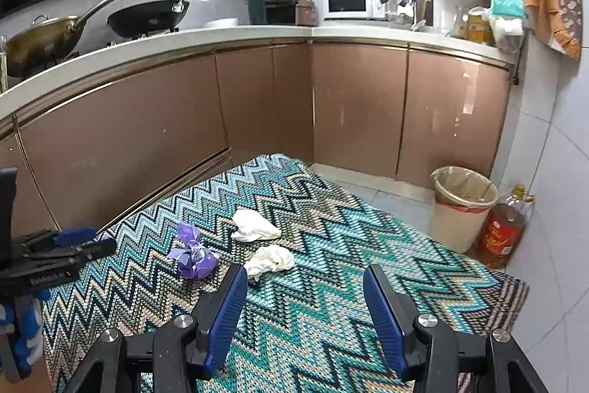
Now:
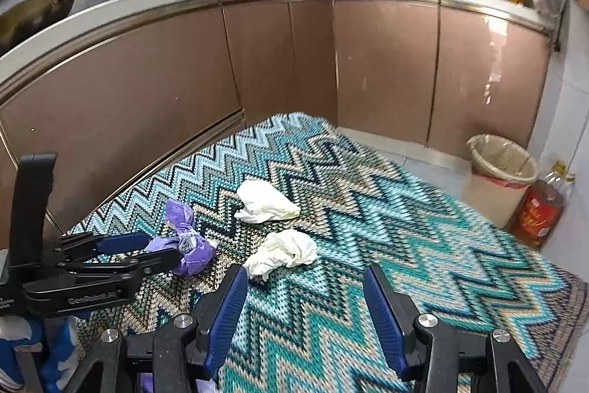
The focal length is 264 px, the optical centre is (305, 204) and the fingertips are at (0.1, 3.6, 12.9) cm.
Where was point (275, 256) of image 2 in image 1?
[264, 263]
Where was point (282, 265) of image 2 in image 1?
[269, 270]
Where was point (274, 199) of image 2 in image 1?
[261, 224]
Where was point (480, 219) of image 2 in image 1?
[422, 236]
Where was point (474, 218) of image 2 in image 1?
[416, 235]
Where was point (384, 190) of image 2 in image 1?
[346, 217]
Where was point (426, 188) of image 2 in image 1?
[379, 214]
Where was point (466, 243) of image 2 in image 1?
[409, 254]
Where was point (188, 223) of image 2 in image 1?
[197, 240]
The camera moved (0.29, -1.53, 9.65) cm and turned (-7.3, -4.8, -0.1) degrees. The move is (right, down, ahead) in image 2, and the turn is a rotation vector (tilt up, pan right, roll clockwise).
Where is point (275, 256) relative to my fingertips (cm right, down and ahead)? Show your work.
Match in image 1: (264, 263)
Lens distortion: small
Corrected for the turn = (264, 263) rotated by (7.3, 4.8, 0.1) degrees = (287, 228)
Shift in y = 228 - 256 = -28 px
Pixels from centre = 228 - 204 = 24 px
Depth = (focal length * move down - pixels from centre * move ahead) / shift = (264 * (-1.53) - 24 * 9.65) / (-28) = (-403.92 - 231.6) / (-28) = -635.52 / (-28) = 22.7 cm
Right of the camera = (x - centre x) * depth / focal length = (275 - 305) * 22.7 / 264 = -2.6 cm
Down from the camera = (y - centre y) * depth / focal length = (256 - 204) * 22.7 / 264 = 4.5 cm
From the fingertips = (right, down, depth) - fingertips = (-2.6, 4.5, 22.7) - (0.1, 3.6, 12.9) = (-2.7, 0.9, 9.8) cm
Would the fingertips close on that exact spot? no
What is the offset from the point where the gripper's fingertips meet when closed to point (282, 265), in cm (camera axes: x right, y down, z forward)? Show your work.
Match in image 1: (269, 270)
Lens distortion: small
Corrected for the turn = (269, 270) rotated by (7.3, 4.8, 0.1) degrees = (292, 235)
Shift in y = 235 - 265 = -30 px
Pixels from centre = 235 - 204 = 31 px
Depth = (focal length * move down - pixels from centre * move ahead) / shift = (264 * (-1.53) - 31 * 9.65) / (-30) = (-403.92 - 299.15) / (-30) = -703.07 / (-30) = 23.4 cm
Right of the camera = (x - centre x) * depth / focal length = (282 - 305) * 23.4 / 264 = -2.0 cm
Down from the camera = (y - centre y) * depth / focal length = (265 - 204) * 23.4 / 264 = 5.4 cm
From the fingertips = (right, down, depth) - fingertips = (-2.0, 5.4, 23.4) - (0.1, 3.6, 12.9) = (-2.1, 1.8, 10.5) cm
Would the fingertips close on that exact spot? no
